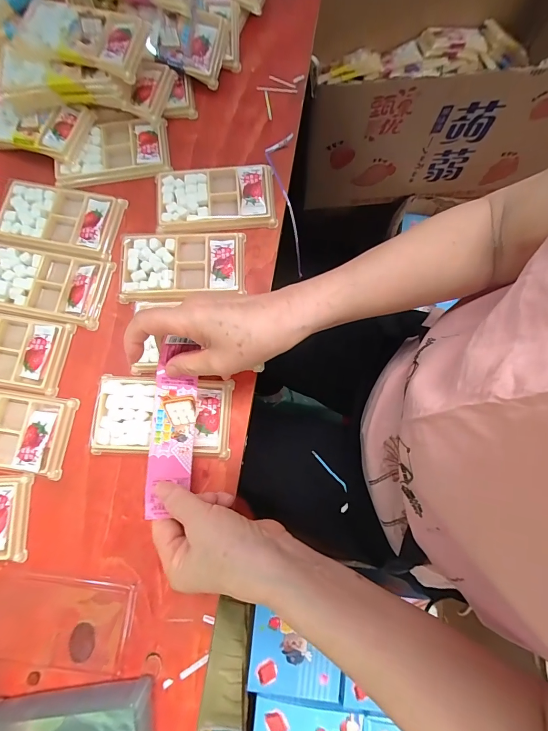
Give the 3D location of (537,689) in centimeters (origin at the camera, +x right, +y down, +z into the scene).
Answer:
(17.3, 21.3, 22.7)

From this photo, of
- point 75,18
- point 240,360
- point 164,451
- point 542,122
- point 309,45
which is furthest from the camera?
point 542,122

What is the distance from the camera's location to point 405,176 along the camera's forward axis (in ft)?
2.482

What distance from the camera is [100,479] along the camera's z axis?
1.145ft

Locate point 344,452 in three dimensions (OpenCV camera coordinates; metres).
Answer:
(0.108, 0.132, 0.524)

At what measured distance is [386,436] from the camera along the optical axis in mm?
359

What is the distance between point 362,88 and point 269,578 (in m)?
0.687

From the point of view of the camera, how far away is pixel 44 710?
0.905 feet

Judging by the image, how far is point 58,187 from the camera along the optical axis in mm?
403

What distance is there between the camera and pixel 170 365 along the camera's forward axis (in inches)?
12.04

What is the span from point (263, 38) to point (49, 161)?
12.33 inches

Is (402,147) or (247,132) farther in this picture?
(402,147)

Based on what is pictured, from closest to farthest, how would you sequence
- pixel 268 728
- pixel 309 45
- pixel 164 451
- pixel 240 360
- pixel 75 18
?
pixel 240 360
pixel 164 451
pixel 75 18
pixel 309 45
pixel 268 728

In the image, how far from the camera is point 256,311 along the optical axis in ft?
0.888

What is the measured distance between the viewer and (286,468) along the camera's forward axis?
51.1 centimetres

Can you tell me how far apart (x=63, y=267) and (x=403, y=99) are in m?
0.603

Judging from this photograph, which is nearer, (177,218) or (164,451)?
(164,451)

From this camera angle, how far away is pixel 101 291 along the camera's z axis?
384 millimetres

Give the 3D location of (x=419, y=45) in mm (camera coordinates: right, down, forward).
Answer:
(354, -780, 840)

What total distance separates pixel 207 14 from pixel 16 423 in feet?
1.699

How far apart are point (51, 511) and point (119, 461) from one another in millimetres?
79

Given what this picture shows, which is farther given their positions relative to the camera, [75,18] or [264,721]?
[264,721]

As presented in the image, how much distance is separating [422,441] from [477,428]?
2.33 inches
